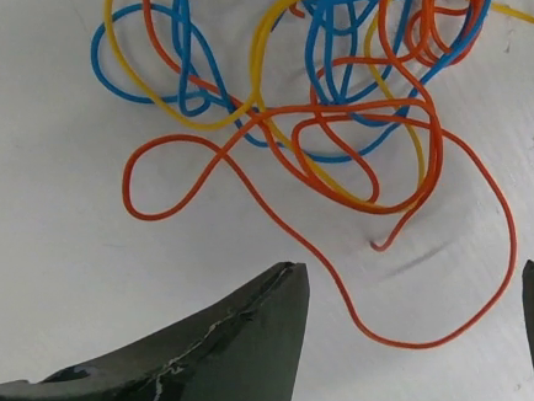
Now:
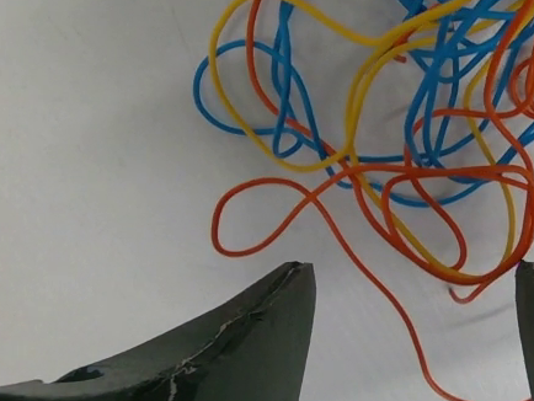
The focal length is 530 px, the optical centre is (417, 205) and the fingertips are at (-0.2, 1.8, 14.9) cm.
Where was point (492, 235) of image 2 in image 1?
[406, 180]
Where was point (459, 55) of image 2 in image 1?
[353, 2]
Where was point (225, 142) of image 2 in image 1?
[131, 111]
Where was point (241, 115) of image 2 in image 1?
[146, 82]
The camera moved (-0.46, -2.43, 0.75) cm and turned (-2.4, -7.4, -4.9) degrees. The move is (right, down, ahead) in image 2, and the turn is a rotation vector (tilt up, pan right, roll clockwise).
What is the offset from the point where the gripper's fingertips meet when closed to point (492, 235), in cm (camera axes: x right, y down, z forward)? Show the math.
Same point in image 1: (406, 180)
Lens distortion: small
Corrected for the turn = (406, 180) rotated by (2.4, 7.4, 4.9) degrees = (478, 160)
Disparity in y = 160 - 235 = -75 px
Pixels from centre = 160 - 205 = -45 px
Depth = (focal length * move down - pixels from centre * move ahead) / disparity = (530 * (-2.43) - (-45) * 0.75) / (-75) = (-1287.9 - (-33.75)) / (-75) = -1254.15 / (-75) = 16.7 cm
Right of the camera = (x - centre x) * depth / focal length = (492 - 417) * 16.7 / 530 = 2.4 cm
Down from the camera = (y - centre y) * depth / focal length = (235 - 205) * 16.7 / 530 = 0.9 cm
From the fingertips = (right, down, depth) - fingertips = (2.4, 0.9, 16.7) - (-0.2, 1.8, 14.9) = (2.6, -0.9, 1.8) cm
Between the fingers? no
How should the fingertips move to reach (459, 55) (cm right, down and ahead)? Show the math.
Same point in image 1: (353, 2)
Lens distortion: small
Corrected for the turn = (353, 2) rotated by (2.4, 7.4, 4.9) degrees = (440, -25)
Disparity in y = -25 - 55 = -80 px
Pixels from centre = -25 - 205 = -230 px
Depth = (focal length * move down - pixels from centre * move ahead) / disparity = (530 * (-2.43) - (-230) * 0.75) / (-80) = (-1287.9 - (-172.5)) / (-80) = -1115.4 / (-80) = 13.9 cm
Right of the camera = (x - centre x) * depth / focal length = (459 - 417) * 13.9 / 530 = 1.1 cm
Down from the camera = (y - centre y) * depth / focal length = (55 - 205) * 13.9 / 530 = -3.9 cm
From the fingertips = (right, down, depth) - fingertips = (1.1, -3.9, 13.9) - (-0.2, 1.8, 14.9) = (1.3, -5.7, -1.0) cm
Between the fingers? no
